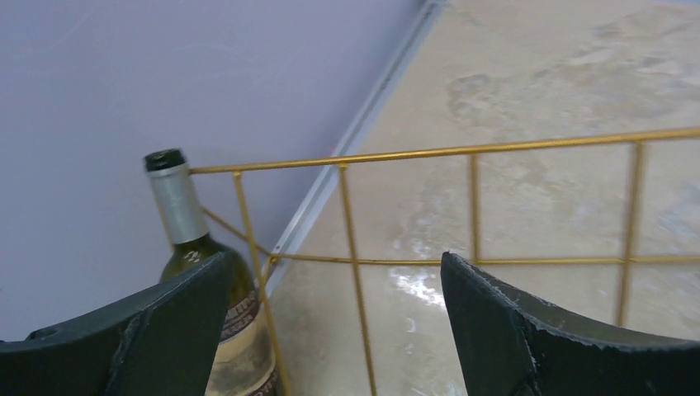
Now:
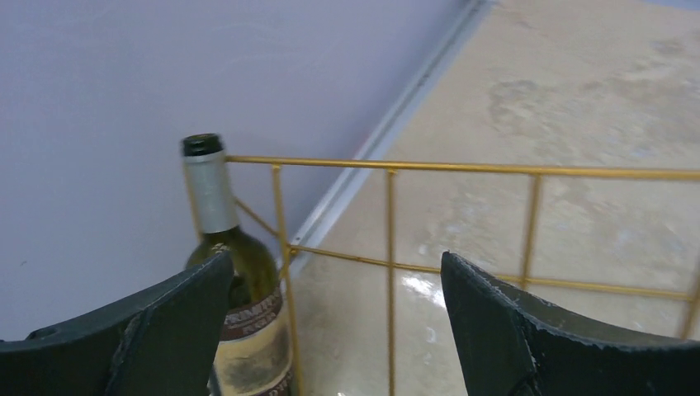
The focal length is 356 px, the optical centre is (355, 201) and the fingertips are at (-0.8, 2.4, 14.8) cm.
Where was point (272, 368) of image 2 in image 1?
[255, 370]
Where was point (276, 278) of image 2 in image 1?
[251, 282]
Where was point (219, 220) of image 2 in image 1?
[189, 230]
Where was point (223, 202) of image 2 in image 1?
[191, 212]
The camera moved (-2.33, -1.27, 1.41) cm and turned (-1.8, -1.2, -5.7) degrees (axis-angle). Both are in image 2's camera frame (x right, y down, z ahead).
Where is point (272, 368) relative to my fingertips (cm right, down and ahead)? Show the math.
Match in image 1: (255, 370)
Lens distortion: small
Without the rotation = (255, 370) rotated by (1.8, 1.2, 5.7) degrees = (249, 345)
Shift in x = 249 - 272 = -23 px
Pixels from centre = 249 - 355 = -106 px
Depth = (focal length * move right - pixels from centre * move ahead) / shift = (356 * (-2.33) - (-106) * 1.41) / (-23) = (-829.48 - (-149.46)) / (-23) = -680.02 / (-23) = 29.6 cm
Right of the camera = (x - centre x) * depth / focal length = (272 - 355) * 29.6 / 356 = -6.9 cm
Down from the camera = (y - centre y) * depth / focal length = (368 - 201) * 29.6 / 356 = 13.9 cm
Offset = (right, down, depth) - fingertips = (-6.9, 13.9, 29.6) - (-0.8, 2.4, 14.8) = (-6.1, 11.5, 14.8) cm
Between the fingers? no
